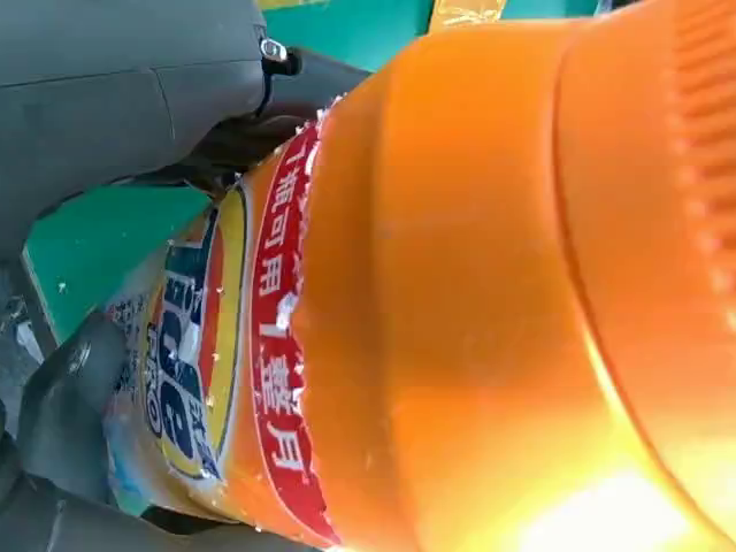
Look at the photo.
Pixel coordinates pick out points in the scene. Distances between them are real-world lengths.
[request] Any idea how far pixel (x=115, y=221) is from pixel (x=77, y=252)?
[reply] Roughly 2.5 centimetres.
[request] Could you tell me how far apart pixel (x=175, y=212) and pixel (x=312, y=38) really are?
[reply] Roughly 14.2 centimetres.
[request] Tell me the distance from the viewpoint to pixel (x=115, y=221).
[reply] Roughly 25.5 centimetres.
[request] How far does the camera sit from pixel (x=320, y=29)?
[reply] Roughly 32.0 centimetres.
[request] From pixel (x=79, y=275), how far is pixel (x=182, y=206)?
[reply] Roughly 6.8 centimetres.
